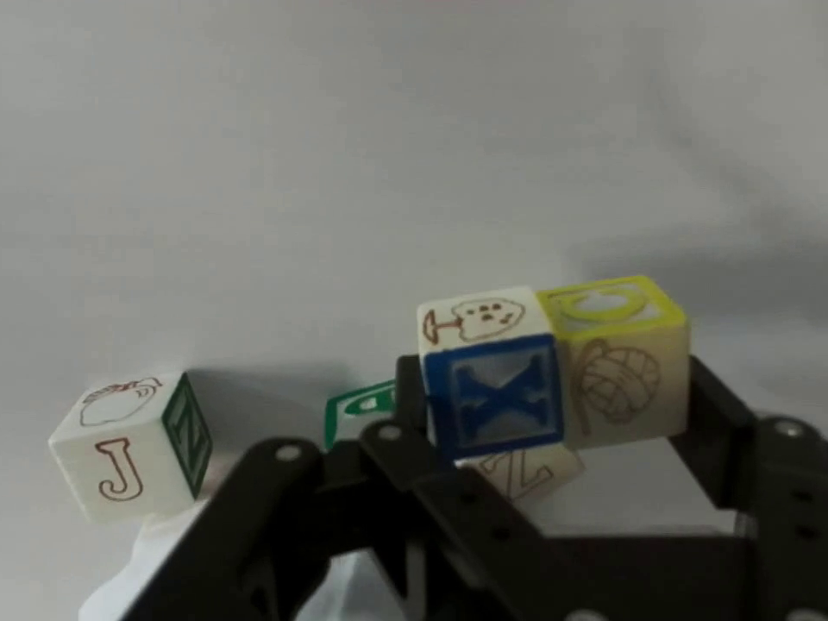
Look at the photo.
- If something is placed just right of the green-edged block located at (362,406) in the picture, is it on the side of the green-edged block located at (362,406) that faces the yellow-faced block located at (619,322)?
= yes
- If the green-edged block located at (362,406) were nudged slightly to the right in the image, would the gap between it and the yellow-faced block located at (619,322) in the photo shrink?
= yes
